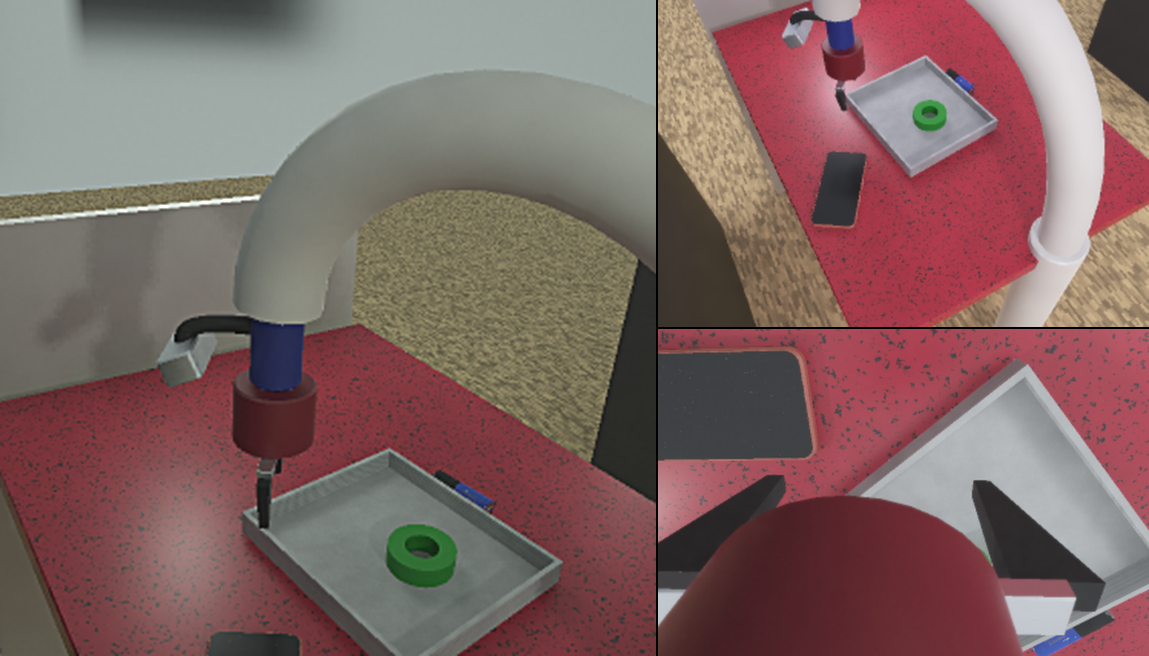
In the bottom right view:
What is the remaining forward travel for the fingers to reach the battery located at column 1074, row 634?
7.3 centimetres

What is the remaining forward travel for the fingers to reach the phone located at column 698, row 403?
9.3 centimetres

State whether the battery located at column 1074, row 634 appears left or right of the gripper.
Right

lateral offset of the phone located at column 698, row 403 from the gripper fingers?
Left 12.4 centimetres

